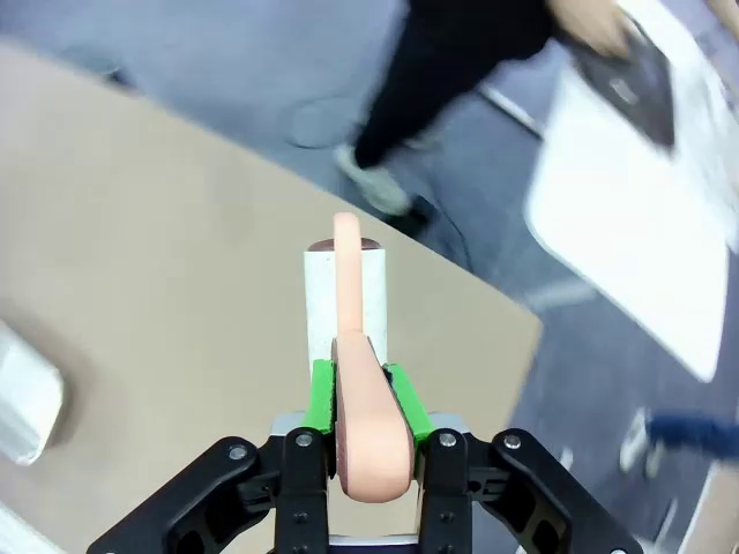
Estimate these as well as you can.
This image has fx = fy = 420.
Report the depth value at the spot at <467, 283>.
0.554 m

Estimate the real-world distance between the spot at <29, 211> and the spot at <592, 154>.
0.919 m

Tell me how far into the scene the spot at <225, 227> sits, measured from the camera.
0.483 m

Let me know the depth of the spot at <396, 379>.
0.145 m

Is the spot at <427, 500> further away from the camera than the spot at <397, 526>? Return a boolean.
False

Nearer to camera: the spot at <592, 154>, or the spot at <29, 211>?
The spot at <29, 211>

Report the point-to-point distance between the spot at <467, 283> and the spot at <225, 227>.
0.321 m

